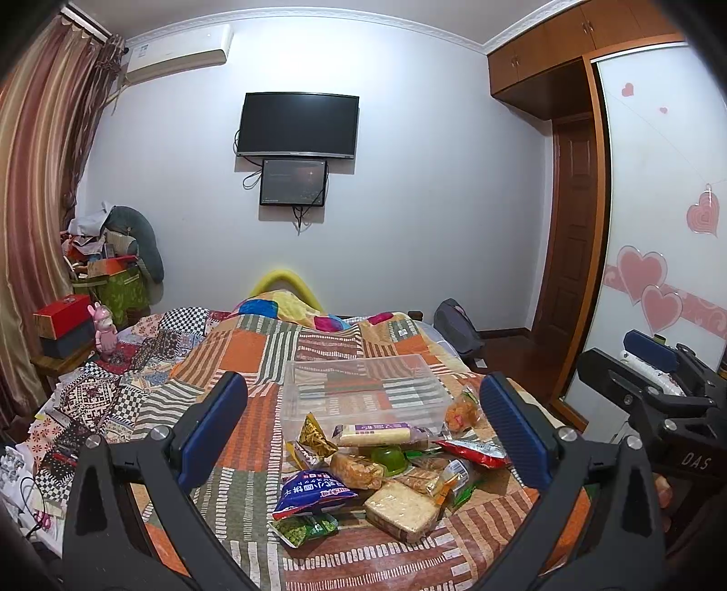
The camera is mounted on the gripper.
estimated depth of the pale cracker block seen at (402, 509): 9.3 in
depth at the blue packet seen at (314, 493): 9.4 in
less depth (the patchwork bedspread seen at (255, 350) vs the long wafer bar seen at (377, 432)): The long wafer bar
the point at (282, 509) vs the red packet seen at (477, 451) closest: The point at (282, 509)
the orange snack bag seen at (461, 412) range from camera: 16.2 in
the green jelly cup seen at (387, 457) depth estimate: 12.4 in
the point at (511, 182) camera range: 74.7 in
